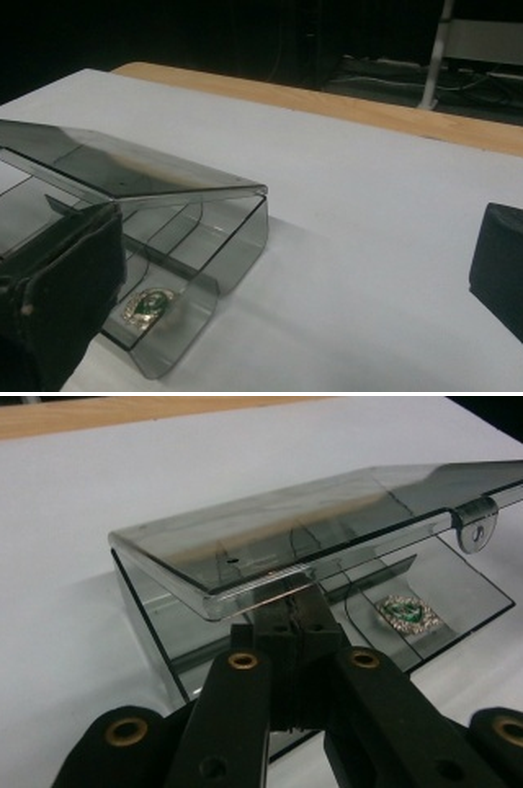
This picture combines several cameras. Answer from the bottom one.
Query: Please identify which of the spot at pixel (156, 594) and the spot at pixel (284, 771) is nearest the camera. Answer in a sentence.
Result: The spot at pixel (284, 771) is closer.
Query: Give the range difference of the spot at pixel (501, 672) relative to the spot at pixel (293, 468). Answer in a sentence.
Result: Depth difference is -4 inches.
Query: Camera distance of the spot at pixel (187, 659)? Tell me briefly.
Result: About 7 inches.
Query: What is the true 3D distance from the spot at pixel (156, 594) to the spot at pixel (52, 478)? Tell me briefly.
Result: ~5 inches
